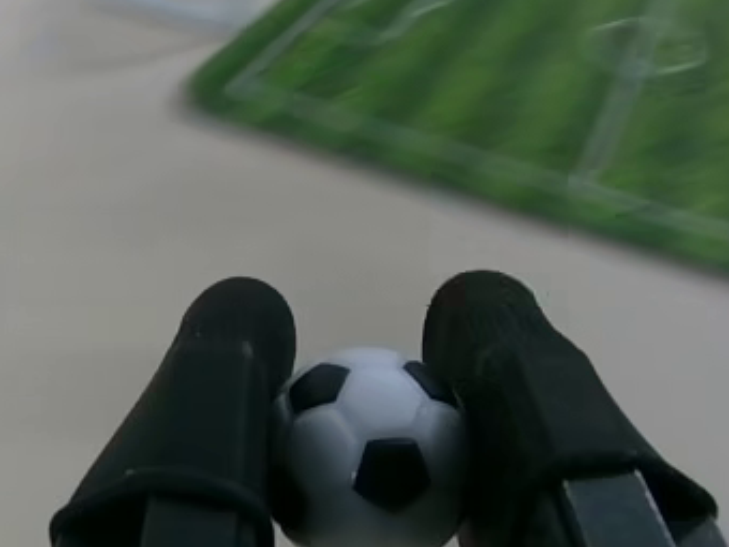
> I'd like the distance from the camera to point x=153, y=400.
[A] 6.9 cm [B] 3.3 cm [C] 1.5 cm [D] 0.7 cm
[A]
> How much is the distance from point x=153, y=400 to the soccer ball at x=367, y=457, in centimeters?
2.0 cm
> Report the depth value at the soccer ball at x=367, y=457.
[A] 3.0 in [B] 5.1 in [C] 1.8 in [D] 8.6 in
[A]
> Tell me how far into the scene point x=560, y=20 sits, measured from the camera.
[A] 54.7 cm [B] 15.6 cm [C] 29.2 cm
[C]
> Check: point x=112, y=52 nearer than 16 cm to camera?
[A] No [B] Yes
[A]
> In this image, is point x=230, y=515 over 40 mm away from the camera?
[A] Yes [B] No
[A]
